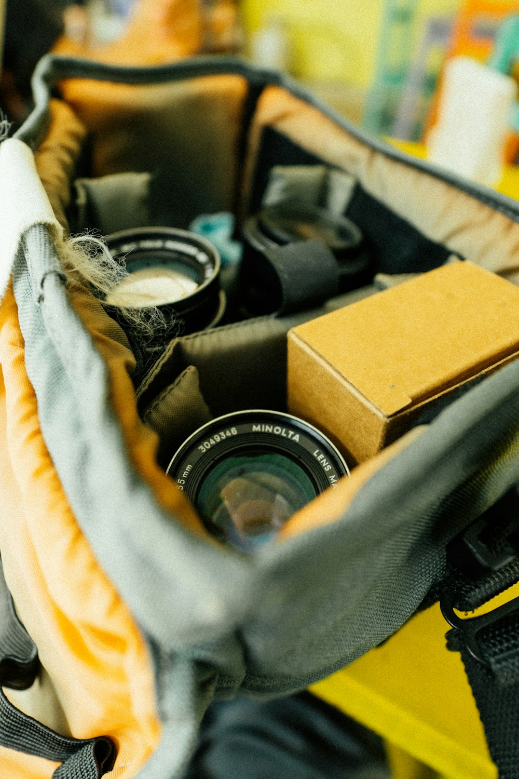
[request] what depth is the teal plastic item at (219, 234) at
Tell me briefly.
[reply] 34.0 cm or so.
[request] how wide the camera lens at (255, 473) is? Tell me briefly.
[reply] 5.0 cm, roughly.
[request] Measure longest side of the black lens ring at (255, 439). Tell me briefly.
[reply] Around 5.0 cm long.
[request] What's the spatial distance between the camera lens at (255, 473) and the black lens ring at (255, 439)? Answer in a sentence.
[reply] That's roughly 1.1 cm.
